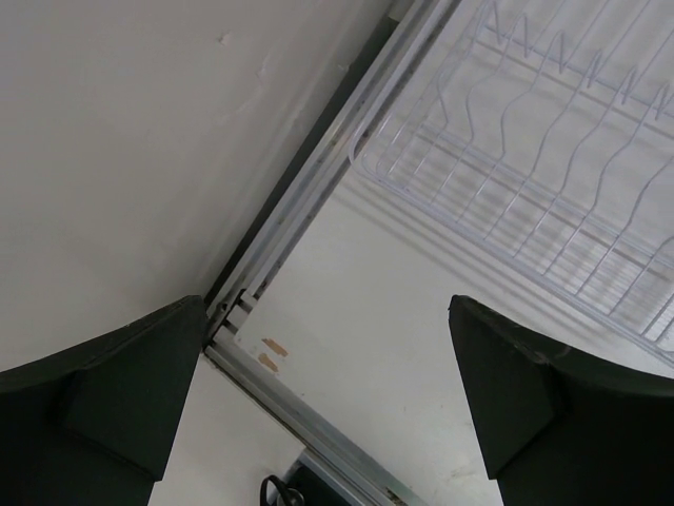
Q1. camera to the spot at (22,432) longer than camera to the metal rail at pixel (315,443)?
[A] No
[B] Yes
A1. A

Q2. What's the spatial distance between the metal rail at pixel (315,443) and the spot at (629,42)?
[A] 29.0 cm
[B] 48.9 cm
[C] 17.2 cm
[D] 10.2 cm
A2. B

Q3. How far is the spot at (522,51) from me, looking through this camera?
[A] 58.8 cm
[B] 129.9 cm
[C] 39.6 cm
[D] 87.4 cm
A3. C

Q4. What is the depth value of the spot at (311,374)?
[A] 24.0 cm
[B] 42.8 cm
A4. B

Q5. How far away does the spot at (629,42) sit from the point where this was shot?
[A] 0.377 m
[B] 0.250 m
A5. A

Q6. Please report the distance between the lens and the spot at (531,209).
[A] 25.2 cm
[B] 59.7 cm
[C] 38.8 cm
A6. C

